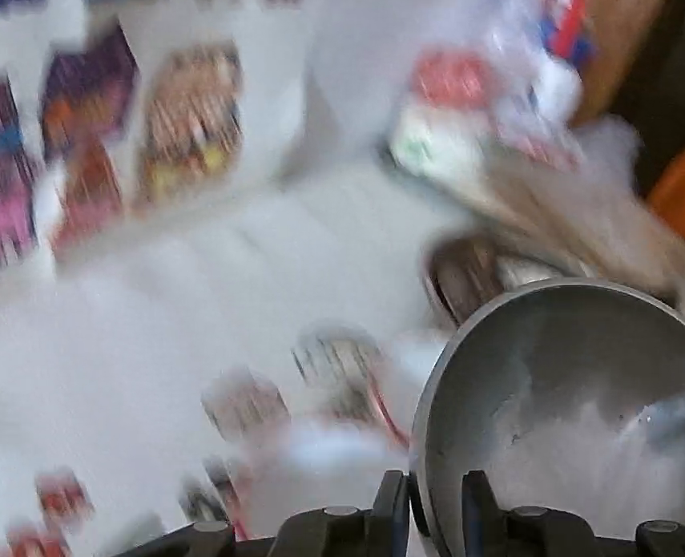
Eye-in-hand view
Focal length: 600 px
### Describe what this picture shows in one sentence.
A black gripper is at the rim of a grey metal bowl above a white surface, with blurry colourful pictures or stickers and clear plastic bags in the background.

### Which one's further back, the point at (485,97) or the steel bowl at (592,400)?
the point at (485,97)

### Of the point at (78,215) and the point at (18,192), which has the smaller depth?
the point at (18,192)

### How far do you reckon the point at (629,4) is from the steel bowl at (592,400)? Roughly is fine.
54 cm

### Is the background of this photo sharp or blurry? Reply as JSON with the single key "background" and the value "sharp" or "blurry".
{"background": "blurry"}

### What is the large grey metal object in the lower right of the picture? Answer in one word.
Bowl

